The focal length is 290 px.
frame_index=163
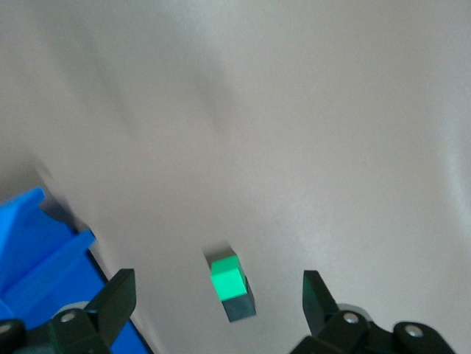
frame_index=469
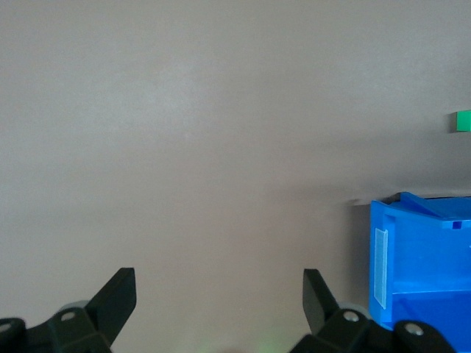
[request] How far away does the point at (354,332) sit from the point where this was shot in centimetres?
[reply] Close to 9.6 cm.
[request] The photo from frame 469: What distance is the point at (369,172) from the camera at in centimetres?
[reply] It's roughly 54.6 cm from the lens.
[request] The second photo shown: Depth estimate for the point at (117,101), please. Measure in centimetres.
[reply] Looks like 55.1 cm.
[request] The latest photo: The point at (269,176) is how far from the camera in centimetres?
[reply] It's 56.2 cm away.
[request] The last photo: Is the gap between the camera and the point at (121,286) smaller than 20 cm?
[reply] Yes
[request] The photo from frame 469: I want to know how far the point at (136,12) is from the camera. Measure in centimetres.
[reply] 51.4 cm.
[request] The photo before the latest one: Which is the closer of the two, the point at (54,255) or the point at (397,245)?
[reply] The point at (54,255) is closer to the camera.
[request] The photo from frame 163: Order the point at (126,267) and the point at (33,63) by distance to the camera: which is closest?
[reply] The nearer one is the point at (33,63).
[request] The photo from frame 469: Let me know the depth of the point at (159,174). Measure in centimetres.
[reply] 57.6 cm.
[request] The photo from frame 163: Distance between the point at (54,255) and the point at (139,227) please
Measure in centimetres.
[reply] I get 10.1 cm.
